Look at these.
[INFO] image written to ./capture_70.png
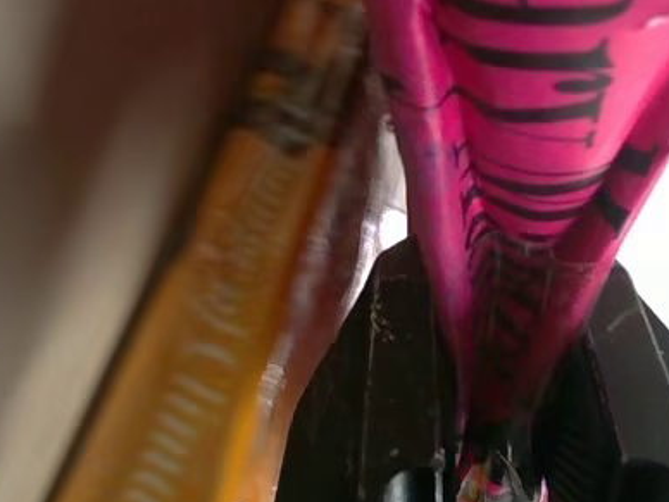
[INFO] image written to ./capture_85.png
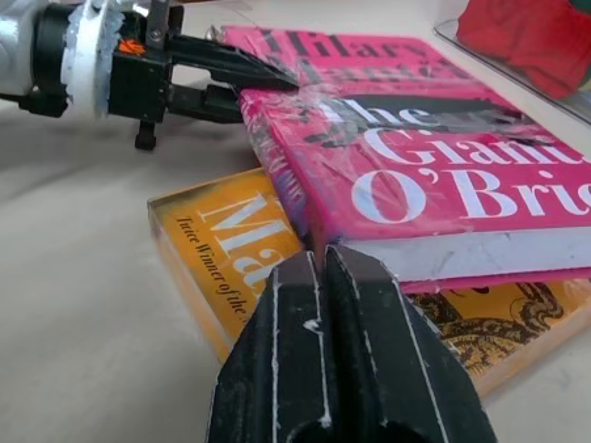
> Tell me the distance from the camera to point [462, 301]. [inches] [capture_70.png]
Around 2.5 in.
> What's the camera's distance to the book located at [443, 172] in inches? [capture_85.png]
Around 8.4 in.
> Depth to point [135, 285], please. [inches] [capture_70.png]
Around 4.2 in.
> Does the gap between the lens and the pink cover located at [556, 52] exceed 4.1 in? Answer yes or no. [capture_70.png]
No.
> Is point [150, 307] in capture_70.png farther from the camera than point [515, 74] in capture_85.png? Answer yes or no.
No.
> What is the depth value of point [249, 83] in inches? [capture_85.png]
Around 11.1 in.
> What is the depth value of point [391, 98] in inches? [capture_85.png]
Around 11.4 in.
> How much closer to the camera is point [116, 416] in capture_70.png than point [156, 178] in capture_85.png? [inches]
8.3 in.
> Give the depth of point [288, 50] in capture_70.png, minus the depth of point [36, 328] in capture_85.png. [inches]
-4.9 in.
